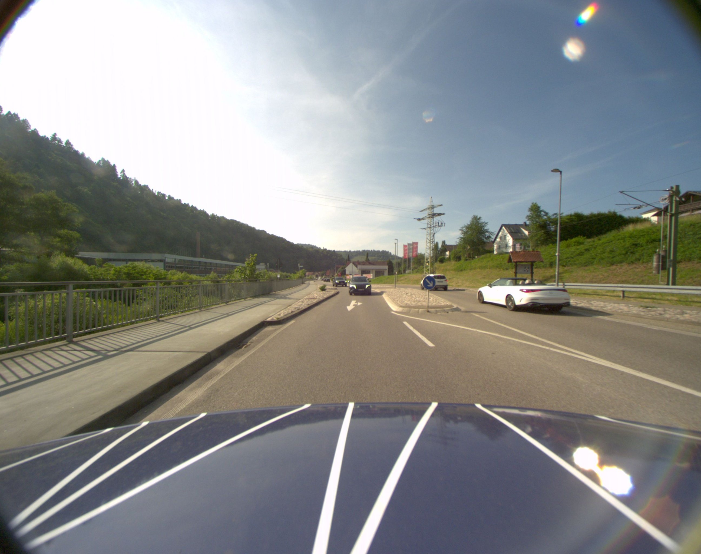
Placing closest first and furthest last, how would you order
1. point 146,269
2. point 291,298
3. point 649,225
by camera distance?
point 291,298 → point 649,225 → point 146,269

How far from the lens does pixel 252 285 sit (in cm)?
1553

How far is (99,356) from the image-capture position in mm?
4637

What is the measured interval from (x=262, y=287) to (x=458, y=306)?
42.4 feet

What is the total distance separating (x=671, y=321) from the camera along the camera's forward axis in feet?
24.1

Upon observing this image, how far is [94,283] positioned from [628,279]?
64.1m

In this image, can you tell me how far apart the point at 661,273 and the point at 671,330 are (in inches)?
951

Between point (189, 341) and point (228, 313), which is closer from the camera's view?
point (189, 341)

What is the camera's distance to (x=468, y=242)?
75798 millimetres

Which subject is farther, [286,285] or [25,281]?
[25,281]

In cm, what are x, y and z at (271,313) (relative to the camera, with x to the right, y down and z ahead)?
(-336, 142, 1034)

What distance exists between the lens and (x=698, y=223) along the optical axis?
2299 centimetres

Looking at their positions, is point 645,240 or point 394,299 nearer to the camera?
point 394,299

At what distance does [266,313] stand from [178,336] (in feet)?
13.7

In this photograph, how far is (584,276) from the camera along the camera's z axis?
1130 inches

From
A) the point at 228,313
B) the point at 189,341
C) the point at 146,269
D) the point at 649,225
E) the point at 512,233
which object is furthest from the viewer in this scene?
the point at 512,233

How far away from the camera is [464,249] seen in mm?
77075

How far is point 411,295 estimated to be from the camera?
16999mm

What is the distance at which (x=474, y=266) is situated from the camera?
2463 inches

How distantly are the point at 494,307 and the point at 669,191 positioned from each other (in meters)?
19.7

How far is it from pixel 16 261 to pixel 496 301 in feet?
287

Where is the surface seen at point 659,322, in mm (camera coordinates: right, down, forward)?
(9328, 1290, 7461)

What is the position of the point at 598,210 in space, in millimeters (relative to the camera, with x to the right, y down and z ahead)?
(51186, -14426, 51041)
